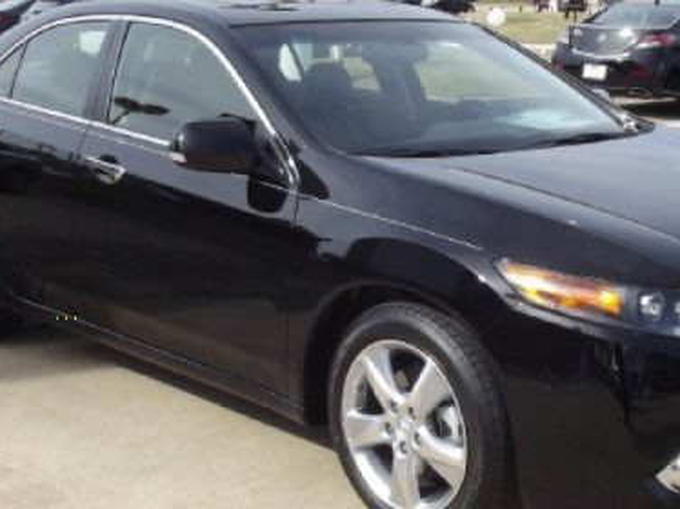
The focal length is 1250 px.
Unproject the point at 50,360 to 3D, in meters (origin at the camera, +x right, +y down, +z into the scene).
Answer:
(-1.21, 0.44, 5.34)

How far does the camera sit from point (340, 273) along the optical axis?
373 centimetres

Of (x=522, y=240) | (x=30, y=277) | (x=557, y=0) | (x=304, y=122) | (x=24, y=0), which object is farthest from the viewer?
(x=557, y=0)

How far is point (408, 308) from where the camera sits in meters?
3.56

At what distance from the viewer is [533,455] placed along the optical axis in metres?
3.31

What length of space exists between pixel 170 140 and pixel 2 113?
3.91 ft

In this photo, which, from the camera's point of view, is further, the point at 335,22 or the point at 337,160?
the point at 335,22

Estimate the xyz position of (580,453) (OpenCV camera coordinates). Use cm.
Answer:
(63, 52, 324)

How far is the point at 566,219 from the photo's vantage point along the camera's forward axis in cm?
344

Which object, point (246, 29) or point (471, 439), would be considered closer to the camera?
point (471, 439)

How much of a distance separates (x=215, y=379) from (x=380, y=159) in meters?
0.98

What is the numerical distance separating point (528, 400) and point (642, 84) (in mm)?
11791

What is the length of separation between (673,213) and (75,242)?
2327mm

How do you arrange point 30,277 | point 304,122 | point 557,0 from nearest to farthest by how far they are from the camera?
1. point 304,122
2. point 30,277
3. point 557,0

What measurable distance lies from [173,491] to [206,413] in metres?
0.70

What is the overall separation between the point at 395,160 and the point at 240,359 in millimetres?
840

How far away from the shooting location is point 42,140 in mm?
5002

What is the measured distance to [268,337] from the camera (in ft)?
13.2

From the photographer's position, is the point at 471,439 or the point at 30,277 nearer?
the point at 471,439

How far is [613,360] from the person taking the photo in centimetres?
317

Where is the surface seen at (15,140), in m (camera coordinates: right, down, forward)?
(-1.31, -0.46, 5.14)

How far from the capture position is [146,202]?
14.6 feet

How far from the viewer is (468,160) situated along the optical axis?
397cm
